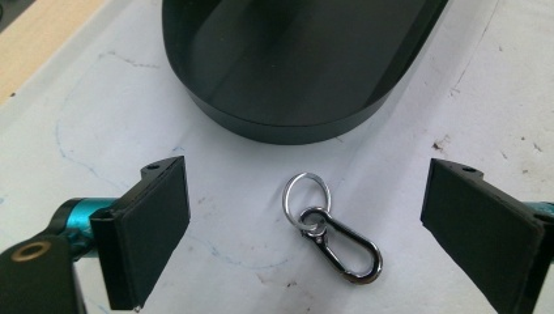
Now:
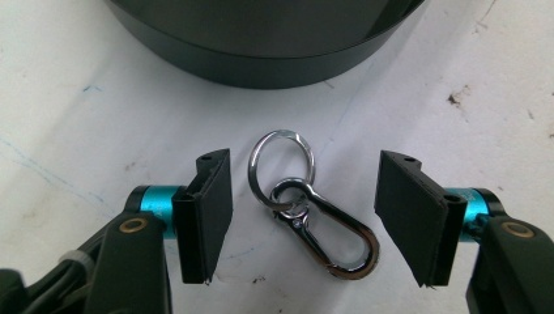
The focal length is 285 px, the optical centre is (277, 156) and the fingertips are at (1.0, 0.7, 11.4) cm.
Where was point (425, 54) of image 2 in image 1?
[411, 114]
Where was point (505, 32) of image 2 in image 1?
[474, 94]
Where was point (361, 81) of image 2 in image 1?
[363, 136]
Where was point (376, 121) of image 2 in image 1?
[377, 164]
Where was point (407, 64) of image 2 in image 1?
[397, 122]
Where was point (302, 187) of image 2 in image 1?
[322, 213]
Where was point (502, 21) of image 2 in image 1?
[471, 86]
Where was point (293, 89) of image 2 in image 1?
[313, 144]
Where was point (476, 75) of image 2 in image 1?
[454, 127]
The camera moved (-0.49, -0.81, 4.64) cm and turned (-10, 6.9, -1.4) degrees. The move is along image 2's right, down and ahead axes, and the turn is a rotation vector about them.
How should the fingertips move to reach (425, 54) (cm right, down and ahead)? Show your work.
Same point in image 1: (411, 114)
Lens distortion: small
Without the rotation = (411, 114) rotated by (10, -6.9, 1.4) degrees = (377, 68)
Disparity in x = 377 - 425 = -48 px
Pixels from centre = 377 - 277 = 100 px
Depth = (focal length * move right - pixels from centre * move ahead) / disparity = (285 * (-0.49) - 100 * 4.64) / (-48) = (-139.65 - 464) / (-48) = -603.65 / (-48) = 12.6 cm
Right of the camera = (x - centre x) * depth / focal length = (425 - 277) * 12.6 / 285 = 6.5 cm
Down from the camera = (y - centre y) * depth / focal length = (54 - 156) * 12.6 / 285 = -4.5 cm
Offset = (right, down, depth) - fingertips = (6.5, -4.5, 12.6) - (1.0, 0.7, 11.4) = (5.5, -5.2, 1.2) cm
Between the fingers? no
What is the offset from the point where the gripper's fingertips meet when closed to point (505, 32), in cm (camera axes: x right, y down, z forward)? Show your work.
Same point in image 1: (474, 94)
Lens distortion: small
Without the rotation = (474, 94) rotated by (10, -6.9, 1.4) degrees = (437, 50)
Disparity in x = 437 - 505 = -68 px
Pixels from centre = 437 - 277 = 160 px
Depth = (focal length * move right - pixels from centre * move ahead) / disparity = (285 * (-0.49) - 160 * 4.64) / (-68) = (-139.65 - 742.4) / (-68) = -882.05 / (-68) = 13.0 cm
Right of the camera ~ 10.5 cm
Down from the camera ~ -5.8 cm
Offset = (right, down, depth) - fingertips = (10.5, -5.8, 13.0) - (1.0, 0.7, 11.4) = (9.5, -6.5, 1.6) cm
Between the fingers? no
